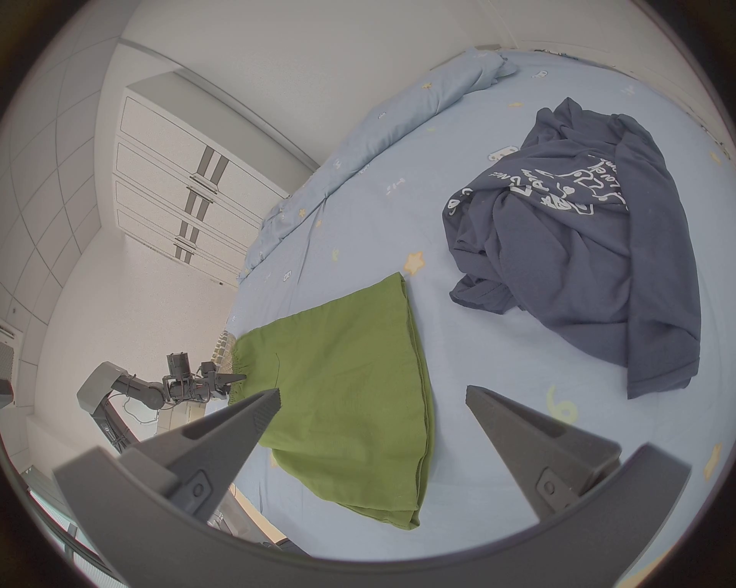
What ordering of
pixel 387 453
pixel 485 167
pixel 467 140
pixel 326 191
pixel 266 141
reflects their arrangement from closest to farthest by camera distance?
1. pixel 387 453
2. pixel 485 167
3. pixel 467 140
4. pixel 326 191
5. pixel 266 141

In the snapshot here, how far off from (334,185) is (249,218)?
1084 millimetres

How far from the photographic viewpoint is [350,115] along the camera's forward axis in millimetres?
1142

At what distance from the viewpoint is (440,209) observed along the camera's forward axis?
270 millimetres

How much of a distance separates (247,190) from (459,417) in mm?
1562

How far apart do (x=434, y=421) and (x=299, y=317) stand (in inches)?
11.39

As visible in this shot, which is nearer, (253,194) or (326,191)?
(326,191)

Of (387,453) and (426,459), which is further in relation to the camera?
(387,453)

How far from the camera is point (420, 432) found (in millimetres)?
161

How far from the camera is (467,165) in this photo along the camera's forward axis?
10.68 inches

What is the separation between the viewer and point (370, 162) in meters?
0.565

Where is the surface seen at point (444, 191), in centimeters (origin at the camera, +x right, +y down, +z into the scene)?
(12.2, -16.4, 28.2)

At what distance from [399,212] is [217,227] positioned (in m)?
1.723

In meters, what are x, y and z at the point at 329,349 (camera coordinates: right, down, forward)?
(-0.055, 0.080, 0.285)

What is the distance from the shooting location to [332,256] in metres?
0.427

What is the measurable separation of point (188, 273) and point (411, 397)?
2.792m

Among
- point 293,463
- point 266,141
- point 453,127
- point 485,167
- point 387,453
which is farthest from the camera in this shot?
point 266,141

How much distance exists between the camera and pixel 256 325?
58.1 cm

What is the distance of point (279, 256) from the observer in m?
0.744

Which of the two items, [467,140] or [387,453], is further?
[467,140]

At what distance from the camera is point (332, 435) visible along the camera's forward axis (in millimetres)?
209

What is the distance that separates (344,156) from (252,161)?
34.34 inches

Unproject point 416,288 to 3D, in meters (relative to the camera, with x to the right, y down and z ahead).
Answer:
(0.061, -0.008, 0.240)
